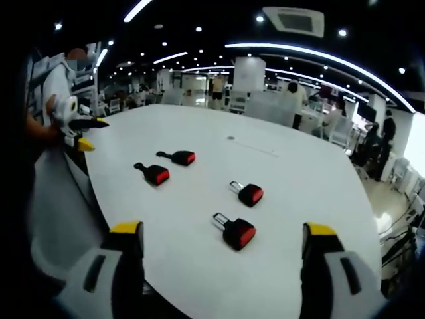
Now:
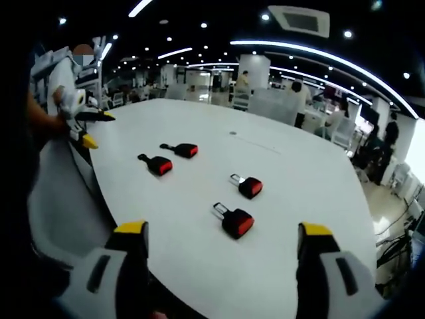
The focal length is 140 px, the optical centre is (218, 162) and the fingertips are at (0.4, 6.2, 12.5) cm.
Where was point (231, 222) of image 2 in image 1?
[233, 233]
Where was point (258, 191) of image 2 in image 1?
[259, 198]
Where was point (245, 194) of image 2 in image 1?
[245, 202]
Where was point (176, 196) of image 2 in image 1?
[174, 206]
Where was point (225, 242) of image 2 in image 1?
[226, 253]
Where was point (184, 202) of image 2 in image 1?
[182, 212]
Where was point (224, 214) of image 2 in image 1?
[225, 224]
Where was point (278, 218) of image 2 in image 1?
[281, 225]
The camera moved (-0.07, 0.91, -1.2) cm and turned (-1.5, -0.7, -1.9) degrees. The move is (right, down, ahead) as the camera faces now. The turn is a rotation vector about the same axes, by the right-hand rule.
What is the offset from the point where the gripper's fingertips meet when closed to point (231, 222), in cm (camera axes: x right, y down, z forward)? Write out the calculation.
In image 1: (233, 233)
Lens distortion: small
Without the rotation = (233, 233) rotated by (1.5, 0.7, 1.9) degrees = (232, 229)
Parallax in y = 229 - 222 = 7 px, too small to triangulate
Estimated depth ≈ 23.7 cm
Right of the camera ≈ 2.5 cm
Down from the camera ≈ 10.9 cm
From the fingertips = (right, down, depth) - fingertips = (2.5, 10.9, 23.7) - (0.4, 6.2, 12.5) = (2.1, 4.7, 11.2) cm
If I closed now, would that point be between the fingertips? no
